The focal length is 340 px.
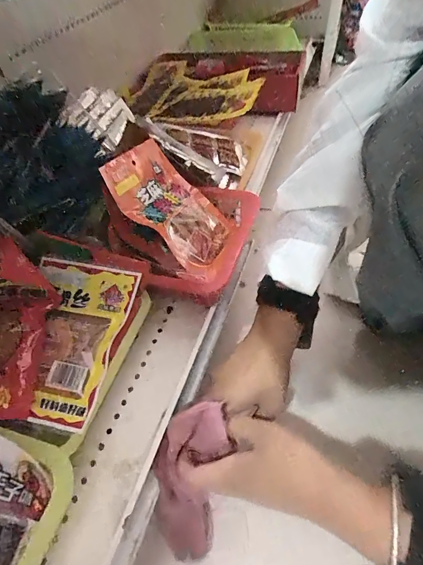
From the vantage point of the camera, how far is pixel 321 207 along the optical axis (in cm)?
30.7

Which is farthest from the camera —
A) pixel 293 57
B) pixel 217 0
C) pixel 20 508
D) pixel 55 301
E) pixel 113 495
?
pixel 217 0

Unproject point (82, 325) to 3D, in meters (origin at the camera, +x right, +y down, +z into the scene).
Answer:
(-0.125, 0.041, 0.325)

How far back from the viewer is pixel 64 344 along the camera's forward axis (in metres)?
0.314

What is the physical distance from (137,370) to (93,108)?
0.388 meters

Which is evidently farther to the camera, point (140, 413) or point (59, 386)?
point (140, 413)

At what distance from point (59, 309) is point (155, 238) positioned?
121 millimetres

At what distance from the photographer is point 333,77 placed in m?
1.083

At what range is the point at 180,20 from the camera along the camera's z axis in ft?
2.100

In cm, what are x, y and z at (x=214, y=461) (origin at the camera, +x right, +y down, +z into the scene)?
(0.3, 15.2, 28.6)

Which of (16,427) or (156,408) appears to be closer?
(16,427)

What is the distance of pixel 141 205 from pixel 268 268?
0.508ft

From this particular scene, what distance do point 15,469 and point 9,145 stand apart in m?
0.304

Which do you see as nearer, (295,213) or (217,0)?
(295,213)

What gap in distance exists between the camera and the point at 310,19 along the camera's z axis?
0.837 metres

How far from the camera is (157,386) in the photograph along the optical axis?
14.30 inches

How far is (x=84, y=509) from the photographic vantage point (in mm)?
287

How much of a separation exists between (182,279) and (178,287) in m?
0.011

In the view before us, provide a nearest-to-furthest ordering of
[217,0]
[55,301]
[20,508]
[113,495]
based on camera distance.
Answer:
[20,508], [113,495], [55,301], [217,0]

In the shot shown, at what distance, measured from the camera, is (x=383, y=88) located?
0.810ft

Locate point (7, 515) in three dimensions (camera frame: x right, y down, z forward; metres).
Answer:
(-0.155, 0.178, 0.256)

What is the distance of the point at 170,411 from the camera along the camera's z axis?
33.5cm

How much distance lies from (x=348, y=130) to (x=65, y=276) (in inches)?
11.61
